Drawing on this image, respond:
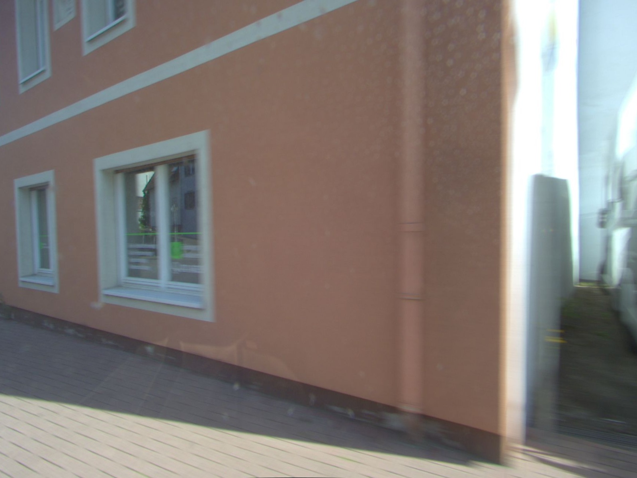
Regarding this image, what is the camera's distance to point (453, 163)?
9.35ft

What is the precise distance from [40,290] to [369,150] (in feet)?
18.7

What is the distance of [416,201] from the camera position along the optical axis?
2.69m

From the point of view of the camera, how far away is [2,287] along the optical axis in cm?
670

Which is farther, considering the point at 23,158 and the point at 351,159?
the point at 23,158

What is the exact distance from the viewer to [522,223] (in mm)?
6486

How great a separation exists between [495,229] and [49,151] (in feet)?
20.1

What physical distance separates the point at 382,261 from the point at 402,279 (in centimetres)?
18

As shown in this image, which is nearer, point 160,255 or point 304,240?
point 304,240

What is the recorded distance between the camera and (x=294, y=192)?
3049 mm

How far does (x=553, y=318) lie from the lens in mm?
6268

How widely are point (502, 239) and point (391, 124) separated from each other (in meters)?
3.22

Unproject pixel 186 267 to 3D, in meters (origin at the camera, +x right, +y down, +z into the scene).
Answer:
(-1.30, 0.27, 3.79)

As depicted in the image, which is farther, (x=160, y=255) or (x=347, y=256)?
(x=160, y=255)

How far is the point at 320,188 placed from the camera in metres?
2.91

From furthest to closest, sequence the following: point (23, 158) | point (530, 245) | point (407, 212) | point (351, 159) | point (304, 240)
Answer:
point (530, 245)
point (23, 158)
point (304, 240)
point (351, 159)
point (407, 212)

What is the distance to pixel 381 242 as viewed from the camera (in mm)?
2661

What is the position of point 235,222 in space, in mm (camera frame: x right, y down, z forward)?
(-732, -138, 3415)

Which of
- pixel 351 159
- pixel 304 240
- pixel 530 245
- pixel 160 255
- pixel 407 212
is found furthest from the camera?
pixel 530 245

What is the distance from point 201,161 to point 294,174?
111cm

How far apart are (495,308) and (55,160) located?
618 centimetres

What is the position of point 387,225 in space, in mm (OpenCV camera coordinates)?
(452, -86, 2631)

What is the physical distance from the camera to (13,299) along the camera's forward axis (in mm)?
6398
